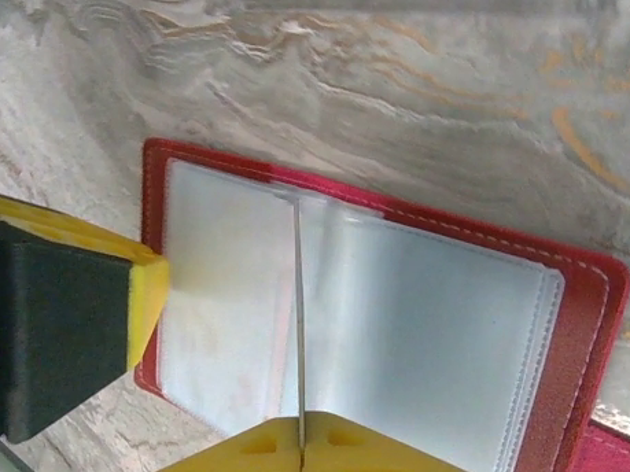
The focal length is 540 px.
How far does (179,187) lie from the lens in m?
0.19

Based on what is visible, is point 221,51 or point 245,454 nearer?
point 245,454

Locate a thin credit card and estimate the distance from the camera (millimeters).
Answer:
(299, 308), 158 millimeters

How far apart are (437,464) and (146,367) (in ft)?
0.56

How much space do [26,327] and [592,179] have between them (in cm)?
14.0

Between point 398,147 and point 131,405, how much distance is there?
17.9 cm

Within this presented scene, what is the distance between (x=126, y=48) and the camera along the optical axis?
201mm

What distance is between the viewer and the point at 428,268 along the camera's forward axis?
14.0 cm

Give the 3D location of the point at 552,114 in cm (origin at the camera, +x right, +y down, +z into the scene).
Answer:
(5.3, -2.7, 12.0)

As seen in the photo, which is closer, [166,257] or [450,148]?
[450,148]

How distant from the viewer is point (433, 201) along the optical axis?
141mm

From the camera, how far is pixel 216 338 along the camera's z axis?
0.19 metres

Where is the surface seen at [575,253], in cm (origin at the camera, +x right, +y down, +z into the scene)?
(5.8, 0.4, 12.2)

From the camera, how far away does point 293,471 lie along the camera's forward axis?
0.232 feet

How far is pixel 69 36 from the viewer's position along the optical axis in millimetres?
222

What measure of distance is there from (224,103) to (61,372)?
3.80 inches

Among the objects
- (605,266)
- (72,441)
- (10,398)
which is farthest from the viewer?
(72,441)

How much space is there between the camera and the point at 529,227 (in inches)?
5.02
